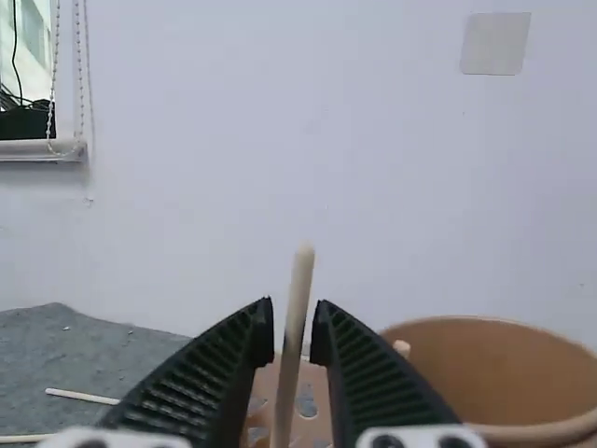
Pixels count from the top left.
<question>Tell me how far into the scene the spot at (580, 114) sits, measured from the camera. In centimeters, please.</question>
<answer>39</answer>
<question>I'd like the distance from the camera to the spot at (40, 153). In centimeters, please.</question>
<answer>65</answer>
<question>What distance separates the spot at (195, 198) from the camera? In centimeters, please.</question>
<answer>57</answer>
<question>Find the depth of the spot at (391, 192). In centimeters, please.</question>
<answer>47</answer>
